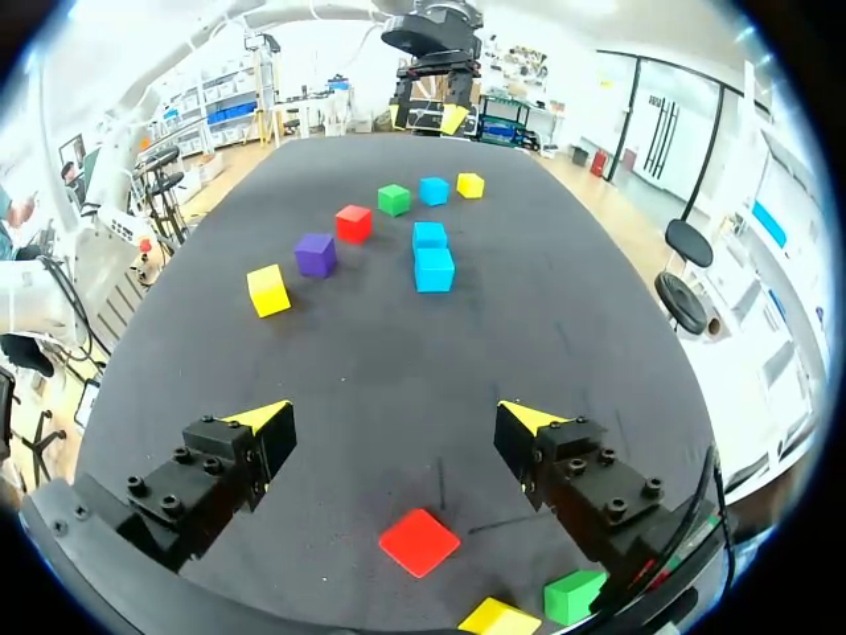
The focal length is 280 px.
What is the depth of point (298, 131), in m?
3.19
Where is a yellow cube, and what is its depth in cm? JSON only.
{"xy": [269, 294], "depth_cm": 21.3}
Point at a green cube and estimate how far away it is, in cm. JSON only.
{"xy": [394, 199], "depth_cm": 33.0}
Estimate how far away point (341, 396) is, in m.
0.19
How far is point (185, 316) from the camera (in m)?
0.22
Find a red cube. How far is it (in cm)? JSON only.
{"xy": [353, 221], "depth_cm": 28.2}
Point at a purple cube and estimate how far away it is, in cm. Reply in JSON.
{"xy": [315, 250], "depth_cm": 24.3}
